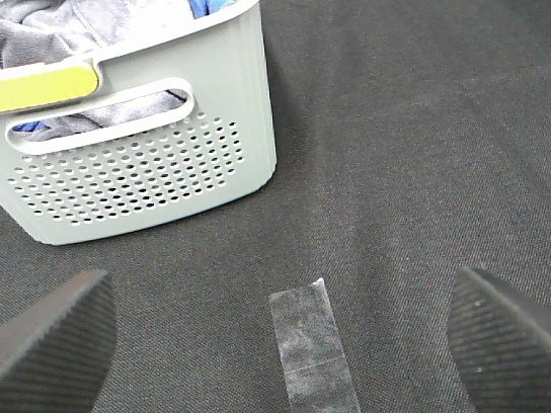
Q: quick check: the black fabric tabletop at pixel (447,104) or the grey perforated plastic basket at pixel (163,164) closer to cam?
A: the grey perforated plastic basket
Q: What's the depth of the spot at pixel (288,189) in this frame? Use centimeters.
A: about 45.7 cm
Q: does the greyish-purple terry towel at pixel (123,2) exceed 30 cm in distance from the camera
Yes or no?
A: yes
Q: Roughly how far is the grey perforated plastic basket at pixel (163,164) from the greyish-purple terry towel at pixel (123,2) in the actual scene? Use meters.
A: about 0.233 m
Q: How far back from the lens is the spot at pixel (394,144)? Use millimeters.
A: about 477 mm
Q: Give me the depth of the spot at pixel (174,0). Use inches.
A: about 19.7 in
